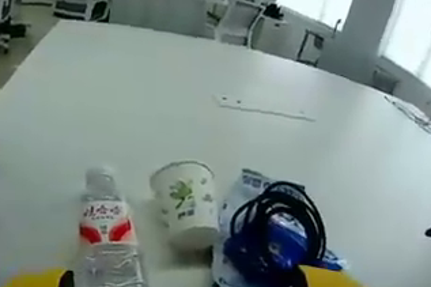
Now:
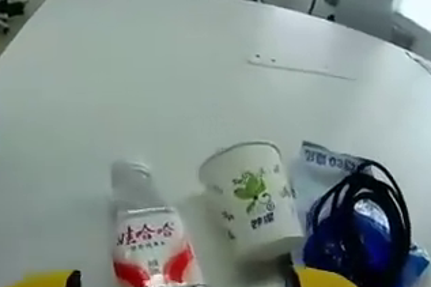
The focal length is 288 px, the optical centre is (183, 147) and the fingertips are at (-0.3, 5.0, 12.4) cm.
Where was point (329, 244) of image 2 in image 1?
[244, 241]
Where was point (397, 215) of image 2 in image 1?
[313, 228]
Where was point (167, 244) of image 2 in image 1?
[115, 219]
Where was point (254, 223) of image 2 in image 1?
[180, 216]
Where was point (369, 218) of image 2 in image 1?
[284, 227]
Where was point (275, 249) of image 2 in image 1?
[197, 237]
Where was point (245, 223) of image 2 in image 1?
[174, 216]
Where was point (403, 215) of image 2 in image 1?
[318, 228]
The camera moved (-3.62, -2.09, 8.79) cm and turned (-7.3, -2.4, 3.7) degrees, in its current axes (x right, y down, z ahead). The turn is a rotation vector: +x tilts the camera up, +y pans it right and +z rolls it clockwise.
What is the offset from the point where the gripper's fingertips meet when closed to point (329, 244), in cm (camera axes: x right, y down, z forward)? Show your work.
Same point in image 1: (244, 241)
Lens distortion: too large to triangulate
Estimated depth: about 19.6 cm
Right of the camera: about 11.5 cm
Down from the camera: about 7.6 cm
From the fingertips = (right, down, depth) - fingertips = (11.5, 7.6, 19.6) - (-0.3, 5.0, 12.4) = (11.8, 2.6, 7.2) cm
Would the fingertips close on that exact spot? no
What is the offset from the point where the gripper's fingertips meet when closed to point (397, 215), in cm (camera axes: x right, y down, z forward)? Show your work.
Same point in image 1: (313, 228)
Lens distortion: too large to triangulate
Estimated depth: about 20.7 cm
Right of the camera: about 19.9 cm
Down from the camera: about 6.3 cm
From the fingertips = (right, down, depth) - fingertips = (19.9, 6.3, 20.7) - (-0.3, 5.0, 12.4) = (20.2, 1.3, 8.3) cm
Would the fingertips close on that exact spot? no
